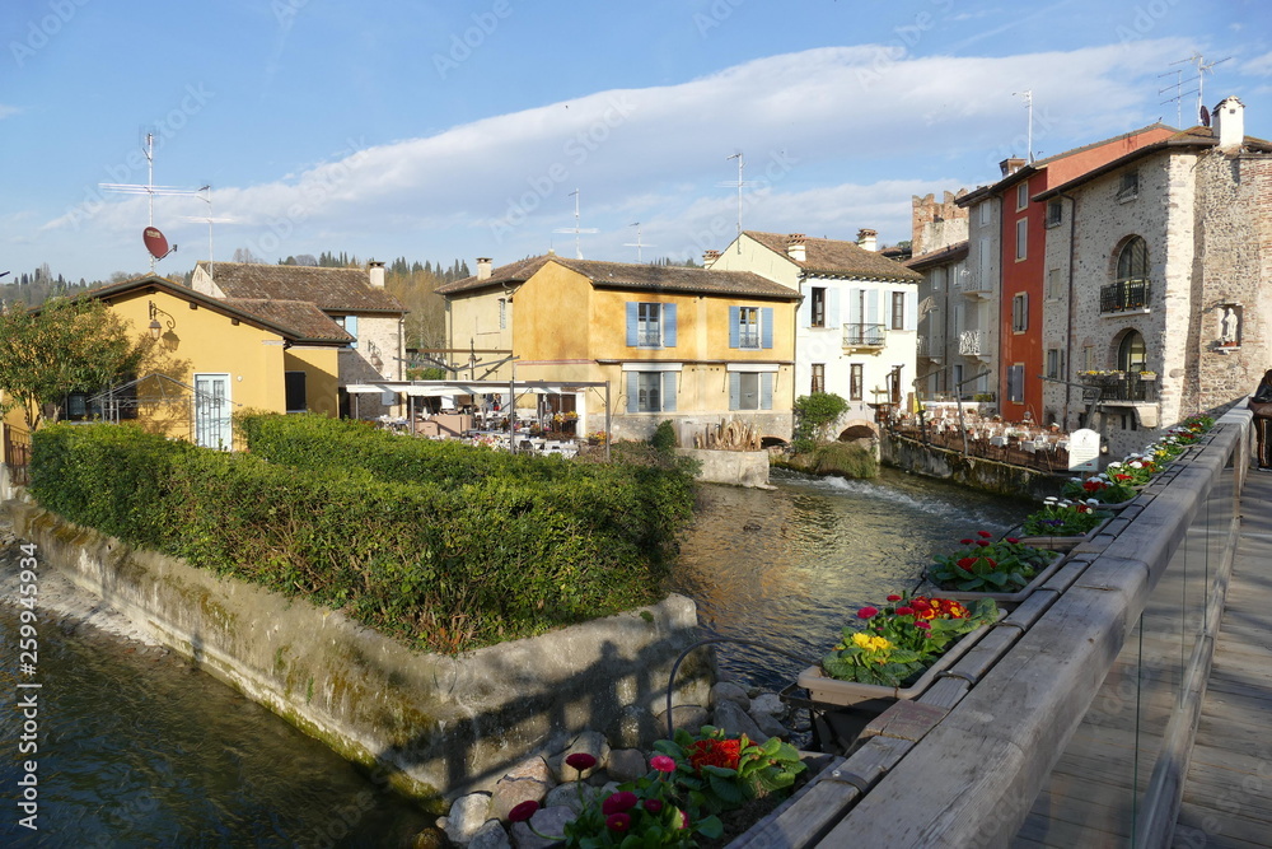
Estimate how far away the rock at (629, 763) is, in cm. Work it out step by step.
Edges: (605, 765), (647, 765)
Physical span ≈ 34.9 cm
Span in the image = 647 - 605 = 42 px
Focal length ≈ 810 px
Depth = focal length · physical span / span in the image = 810 · 34.9 / 42 = 673.1 cm
